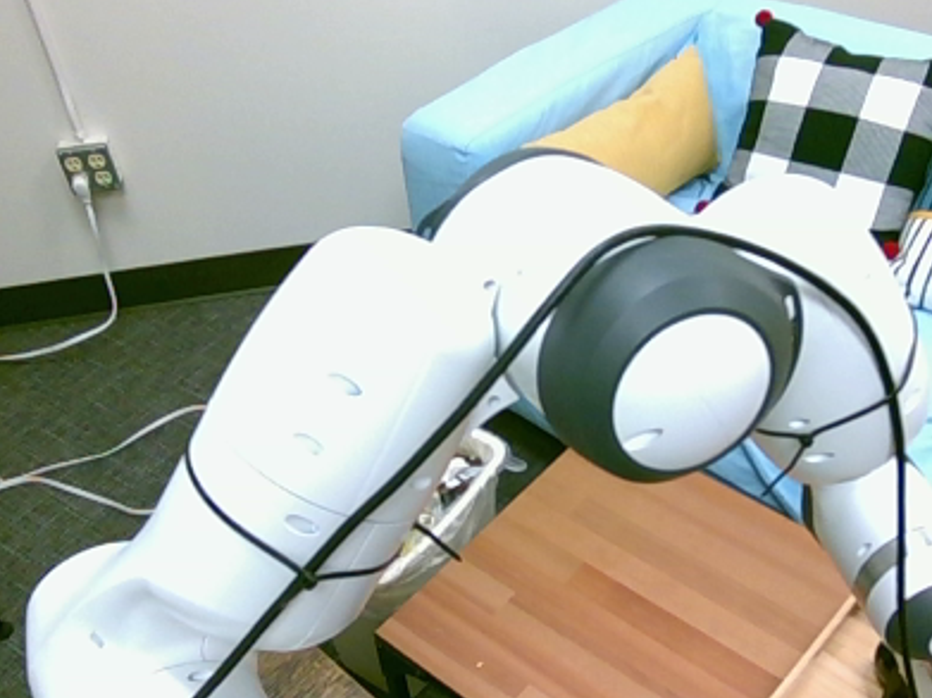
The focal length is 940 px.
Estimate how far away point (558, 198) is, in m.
0.419
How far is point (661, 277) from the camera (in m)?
0.362
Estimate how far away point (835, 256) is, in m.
0.438
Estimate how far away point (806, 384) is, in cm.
47.0
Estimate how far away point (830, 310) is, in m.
0.446
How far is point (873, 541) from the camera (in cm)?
68.7
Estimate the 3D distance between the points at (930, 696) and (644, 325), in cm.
60.1
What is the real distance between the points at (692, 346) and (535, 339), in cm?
6.8
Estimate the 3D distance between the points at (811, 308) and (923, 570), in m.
0.290
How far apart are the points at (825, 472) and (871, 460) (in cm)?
2.4
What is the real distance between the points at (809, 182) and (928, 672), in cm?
52.5
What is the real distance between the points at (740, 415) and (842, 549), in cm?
36.6
